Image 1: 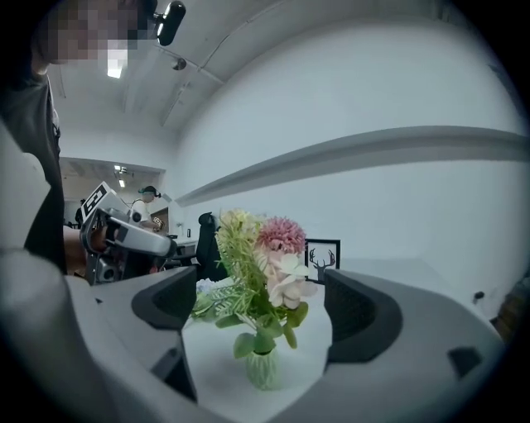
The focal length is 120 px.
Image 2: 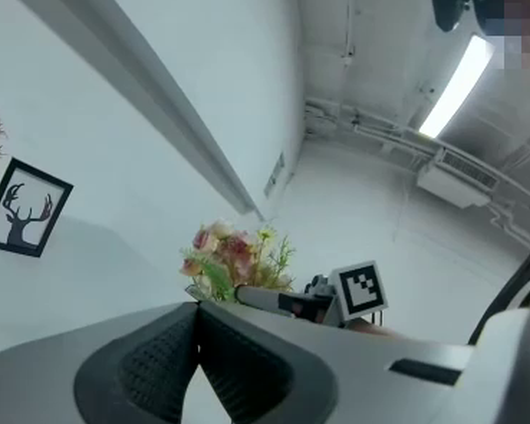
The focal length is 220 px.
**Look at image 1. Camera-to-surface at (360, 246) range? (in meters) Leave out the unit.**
0.63

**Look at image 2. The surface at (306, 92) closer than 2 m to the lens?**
No

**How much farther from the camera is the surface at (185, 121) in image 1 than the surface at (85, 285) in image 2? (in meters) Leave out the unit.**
1.67

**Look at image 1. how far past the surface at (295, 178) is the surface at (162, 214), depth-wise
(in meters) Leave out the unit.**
1.69

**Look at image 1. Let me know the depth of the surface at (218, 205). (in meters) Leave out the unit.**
1.50

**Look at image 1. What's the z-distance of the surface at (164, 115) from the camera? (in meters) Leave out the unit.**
1.86

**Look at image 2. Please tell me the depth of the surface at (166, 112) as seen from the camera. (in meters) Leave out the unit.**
0.94

